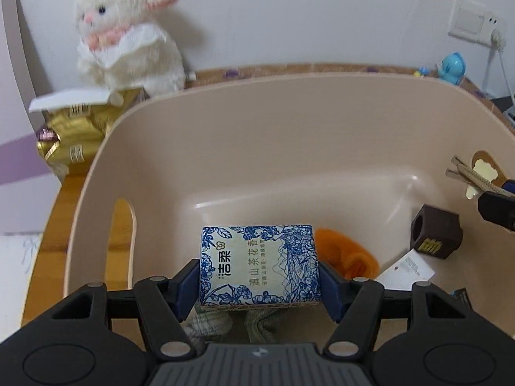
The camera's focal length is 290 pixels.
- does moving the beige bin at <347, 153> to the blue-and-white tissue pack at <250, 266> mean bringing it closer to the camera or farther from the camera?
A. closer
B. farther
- A.
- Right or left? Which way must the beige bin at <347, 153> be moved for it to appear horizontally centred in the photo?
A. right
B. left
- B.
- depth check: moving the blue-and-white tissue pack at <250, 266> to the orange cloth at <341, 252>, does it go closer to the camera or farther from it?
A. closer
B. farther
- B.
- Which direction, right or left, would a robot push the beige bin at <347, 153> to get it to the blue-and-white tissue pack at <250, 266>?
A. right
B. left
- B.
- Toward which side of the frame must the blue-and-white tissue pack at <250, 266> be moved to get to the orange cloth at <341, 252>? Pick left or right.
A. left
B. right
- B.
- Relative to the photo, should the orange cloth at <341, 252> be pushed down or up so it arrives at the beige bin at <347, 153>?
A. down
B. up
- B.
